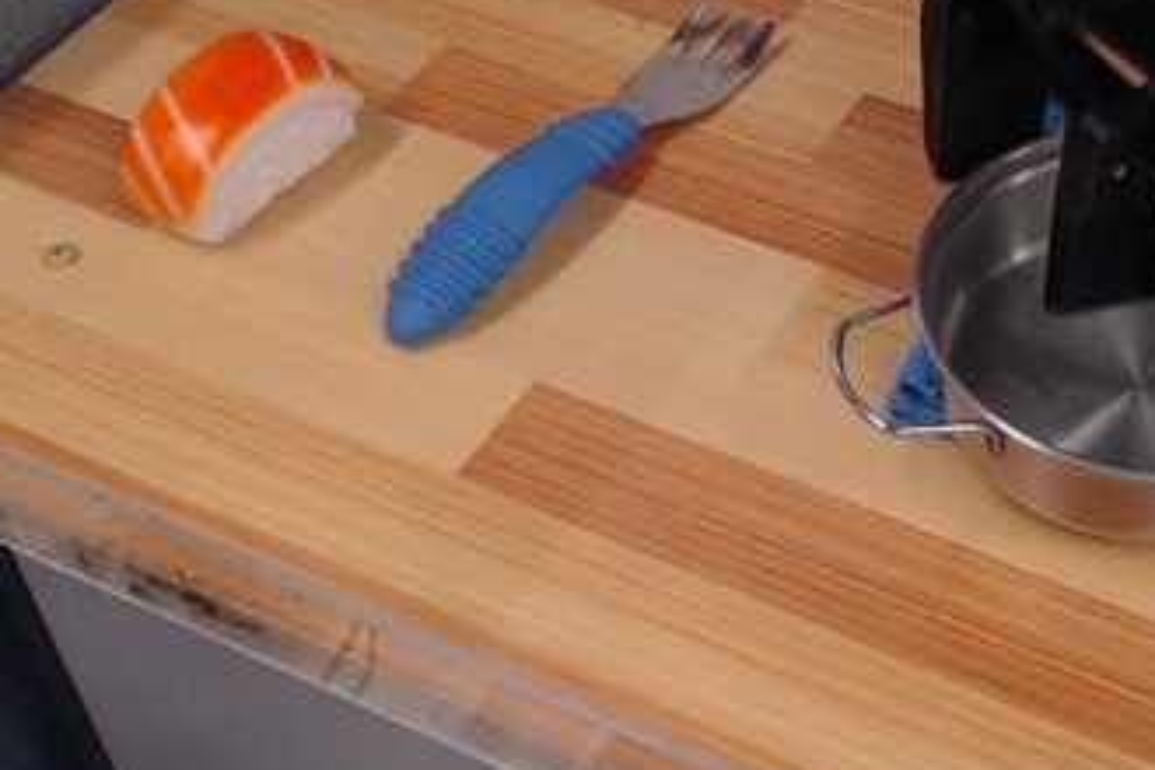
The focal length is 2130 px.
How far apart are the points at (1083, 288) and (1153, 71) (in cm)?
5.2
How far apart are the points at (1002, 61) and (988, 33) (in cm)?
1.0
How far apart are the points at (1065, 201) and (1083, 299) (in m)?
0.02
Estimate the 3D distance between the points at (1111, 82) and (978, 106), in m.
0.06
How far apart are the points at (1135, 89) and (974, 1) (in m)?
0.06
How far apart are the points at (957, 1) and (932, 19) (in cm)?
1.0
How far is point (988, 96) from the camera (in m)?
0.47
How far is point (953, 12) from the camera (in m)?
0.46
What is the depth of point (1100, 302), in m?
0.44
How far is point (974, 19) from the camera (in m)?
0.46
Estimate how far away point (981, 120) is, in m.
0.48
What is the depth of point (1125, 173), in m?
0.41
